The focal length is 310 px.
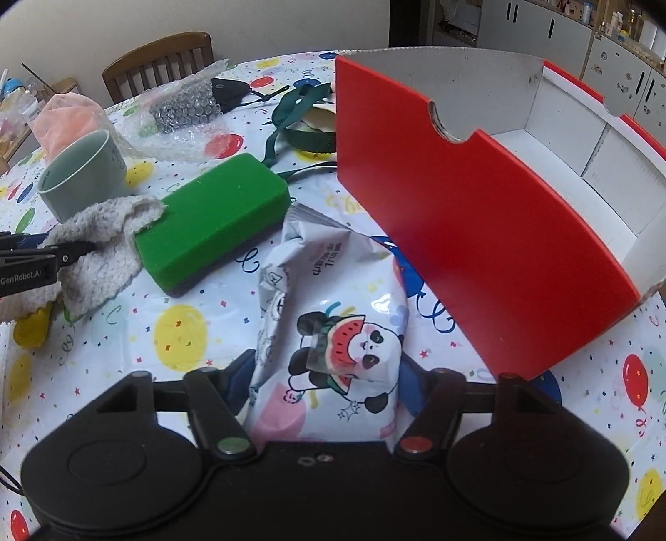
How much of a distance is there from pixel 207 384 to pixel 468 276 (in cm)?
12.6

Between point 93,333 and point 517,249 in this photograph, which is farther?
point 93,333

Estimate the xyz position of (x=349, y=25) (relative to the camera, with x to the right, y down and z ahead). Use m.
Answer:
(0.084, -0.999, 0.888)

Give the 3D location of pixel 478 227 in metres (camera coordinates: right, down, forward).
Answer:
(0.066, -0.024, 0.123)

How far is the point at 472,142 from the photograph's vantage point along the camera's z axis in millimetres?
104

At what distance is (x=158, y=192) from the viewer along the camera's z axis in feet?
0.811

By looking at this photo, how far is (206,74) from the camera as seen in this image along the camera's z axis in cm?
32.0

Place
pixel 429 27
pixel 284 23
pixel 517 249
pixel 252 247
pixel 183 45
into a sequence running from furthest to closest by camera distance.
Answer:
pixel 429 27 > pixel 284 23 > pixel 183 45 > pixel 252 247 > pixel 517 249

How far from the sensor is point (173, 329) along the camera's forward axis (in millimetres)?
175

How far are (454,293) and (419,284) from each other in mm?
29

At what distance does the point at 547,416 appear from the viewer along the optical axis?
61 mm

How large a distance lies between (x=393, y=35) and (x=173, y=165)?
290.4 centimetres

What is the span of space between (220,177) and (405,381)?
0.588ft

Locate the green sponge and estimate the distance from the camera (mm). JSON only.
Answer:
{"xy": [212, 221], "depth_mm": 181}

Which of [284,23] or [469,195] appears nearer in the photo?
[469,195]

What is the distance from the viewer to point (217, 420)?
0.069m

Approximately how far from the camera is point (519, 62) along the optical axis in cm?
20.8

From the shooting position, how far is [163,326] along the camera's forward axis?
176 mm
